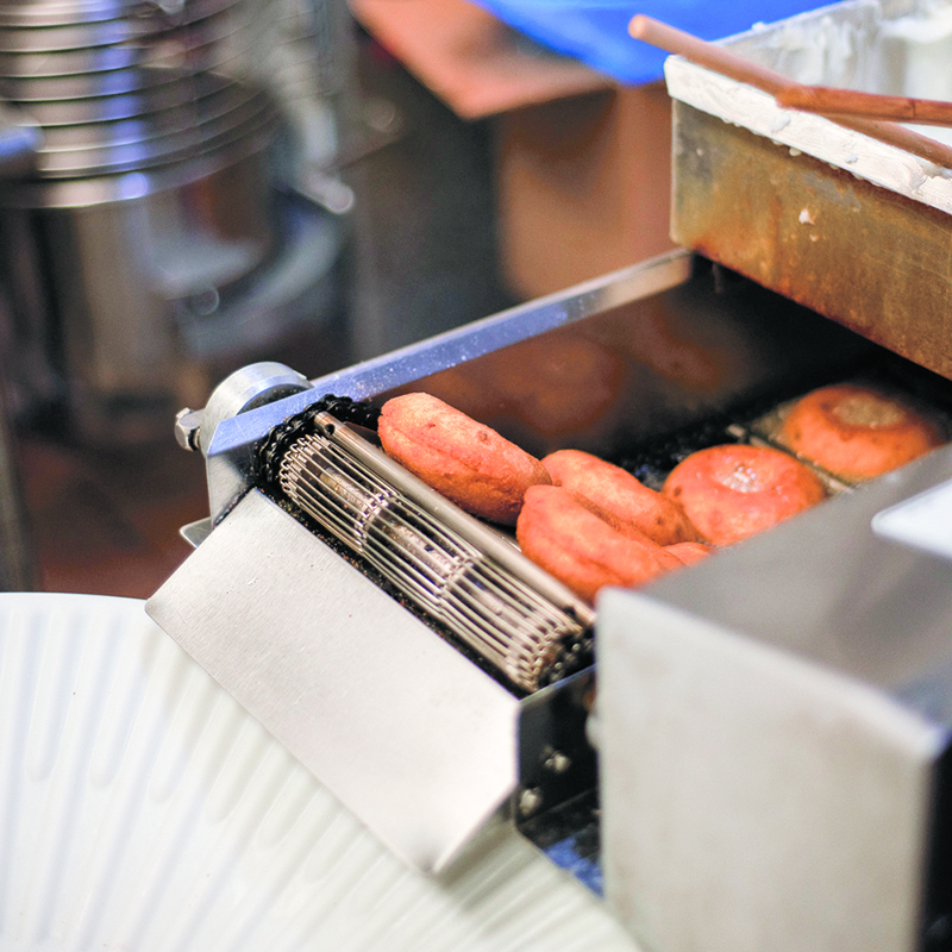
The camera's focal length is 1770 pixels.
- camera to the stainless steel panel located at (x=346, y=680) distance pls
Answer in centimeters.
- 74.7 centimeters.
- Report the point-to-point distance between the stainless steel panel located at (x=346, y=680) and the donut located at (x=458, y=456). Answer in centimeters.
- 13.1 centimeters.
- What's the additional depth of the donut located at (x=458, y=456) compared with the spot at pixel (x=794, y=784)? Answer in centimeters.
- 22.0 centimeters.
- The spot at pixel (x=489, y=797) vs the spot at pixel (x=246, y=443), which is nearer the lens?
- The spot at pixel (x=489, y=797).
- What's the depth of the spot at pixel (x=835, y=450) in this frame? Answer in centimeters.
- 99.7 centimeters.
